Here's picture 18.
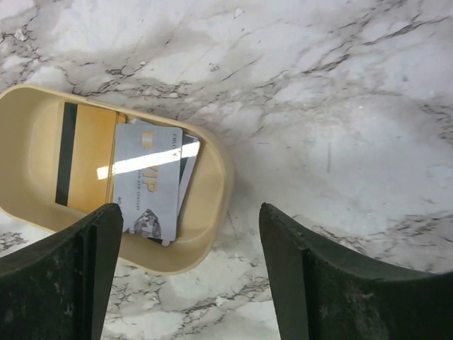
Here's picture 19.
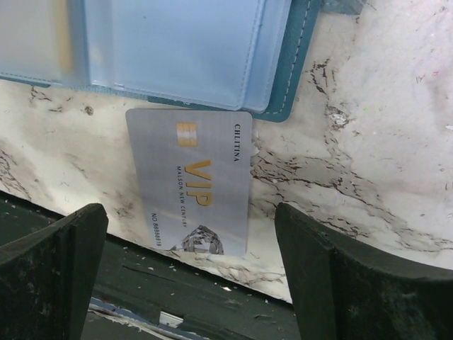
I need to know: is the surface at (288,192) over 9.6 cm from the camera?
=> Yes.
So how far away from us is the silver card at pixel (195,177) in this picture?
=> About 14.8 cm.
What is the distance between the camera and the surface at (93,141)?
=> The depth is 14.2 cm.
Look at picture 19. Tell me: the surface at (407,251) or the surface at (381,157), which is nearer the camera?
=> The surface at (381,157) is closest.
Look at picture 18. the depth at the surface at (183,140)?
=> I'd estimate 22.4 cm.
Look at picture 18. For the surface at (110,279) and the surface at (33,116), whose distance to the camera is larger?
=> It's the surface at (33,116).
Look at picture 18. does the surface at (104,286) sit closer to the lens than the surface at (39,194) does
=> Yes.
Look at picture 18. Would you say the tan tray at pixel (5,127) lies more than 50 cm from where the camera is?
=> No.
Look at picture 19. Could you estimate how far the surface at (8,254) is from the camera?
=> 8.1 cm from the camera.
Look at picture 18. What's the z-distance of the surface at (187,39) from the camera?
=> Around 22.5 cm.
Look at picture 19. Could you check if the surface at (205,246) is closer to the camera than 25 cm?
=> Yes.
